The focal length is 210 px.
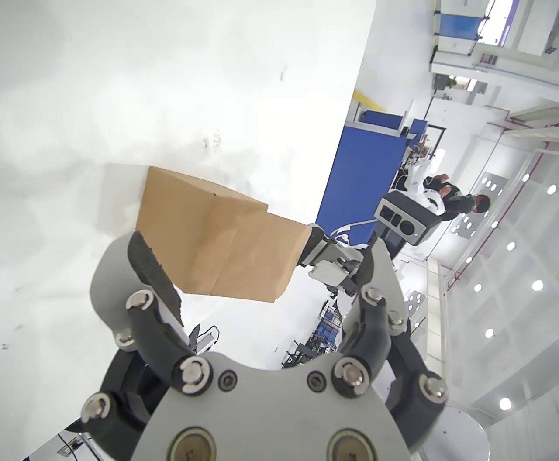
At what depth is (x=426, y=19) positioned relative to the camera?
3112 millimetres

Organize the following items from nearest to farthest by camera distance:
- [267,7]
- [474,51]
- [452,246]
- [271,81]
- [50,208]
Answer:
[50,208] < [267,7] < [271,81] < [474,51] < [452,246]

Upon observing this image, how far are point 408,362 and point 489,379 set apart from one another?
7.229 m

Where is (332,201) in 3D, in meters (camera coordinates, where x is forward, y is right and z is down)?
(1.151, 0.335, -0.193)

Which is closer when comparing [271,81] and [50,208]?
[50,208]

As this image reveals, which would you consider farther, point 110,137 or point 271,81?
point 271,81

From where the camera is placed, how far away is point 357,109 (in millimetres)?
2370

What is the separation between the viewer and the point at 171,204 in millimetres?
165

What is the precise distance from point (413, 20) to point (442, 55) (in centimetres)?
235.3

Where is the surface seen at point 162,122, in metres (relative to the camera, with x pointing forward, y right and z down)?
(0.171, -0.092, -0.095)

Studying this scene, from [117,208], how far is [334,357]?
0.630 ft

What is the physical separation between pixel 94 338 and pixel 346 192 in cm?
111.2

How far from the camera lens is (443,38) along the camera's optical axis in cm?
373.4

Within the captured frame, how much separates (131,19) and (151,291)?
17.7 cm

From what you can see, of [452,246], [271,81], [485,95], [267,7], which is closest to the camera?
[267,7]

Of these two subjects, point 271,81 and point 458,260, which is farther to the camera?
point 458,260

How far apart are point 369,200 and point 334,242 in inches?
35.14

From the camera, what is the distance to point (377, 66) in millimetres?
2351

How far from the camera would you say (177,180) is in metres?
0.162

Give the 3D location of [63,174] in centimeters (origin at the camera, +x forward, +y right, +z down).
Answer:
(13.1, -13.9, -4.1)

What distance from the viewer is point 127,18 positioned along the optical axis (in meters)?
0.121

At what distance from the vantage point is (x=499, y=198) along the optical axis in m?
4.954

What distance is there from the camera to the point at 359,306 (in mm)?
81
